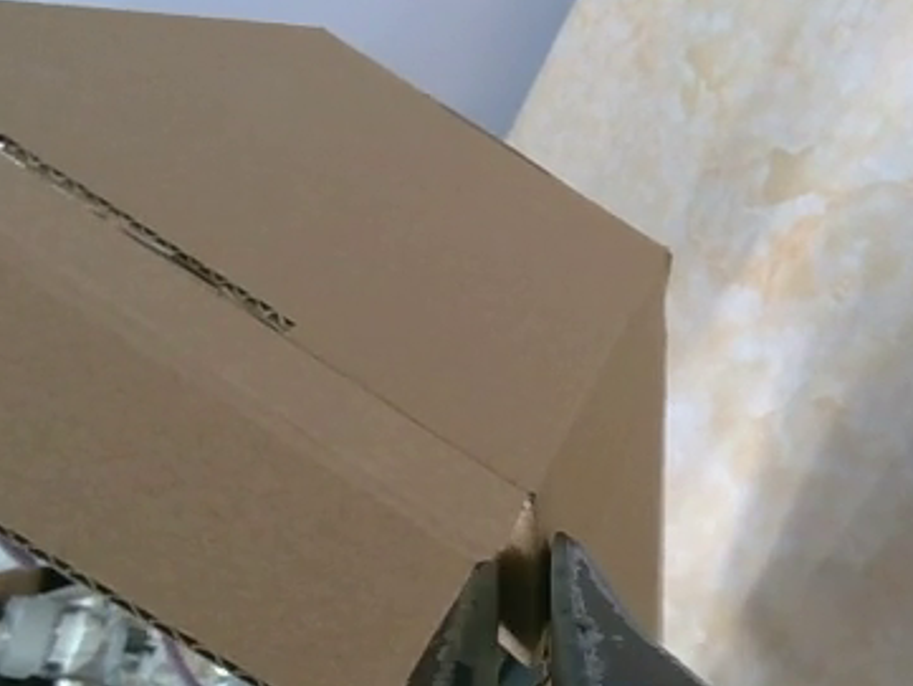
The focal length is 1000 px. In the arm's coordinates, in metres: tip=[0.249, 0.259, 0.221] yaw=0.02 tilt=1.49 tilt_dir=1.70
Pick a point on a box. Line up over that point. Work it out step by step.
Box: at (178, 297)
Where the gripper would land: (526, 560)
Error right in the picture: about 0.004 m
Error up in the picture: about 0.020 m
Picture right, in the arm's axes = (cos(yaw), sin(yaw)) = (cos(0.02), sin(0.02)) = (1.000, 0.020)
Picture up, in the arm's axes = (-sin(yaw), cos(yaw)) = (-0.020, 1.000)
Move = error right * picture right + error up * picture up = 0.004 * (1.000, 0.020) + 0.020 * (-0.020, 1.000) = (0.004, 0.020) m
New position = tip + move = (0.249, 0.259) + (0.004, 0.020) = (0.253, 0.279) m
Length of the move = sqrt(0.004^2 + 0.020^2) = 0.02040 m
Already lined up (within 0.02 m)? 0.02040 >= 0.02, so no
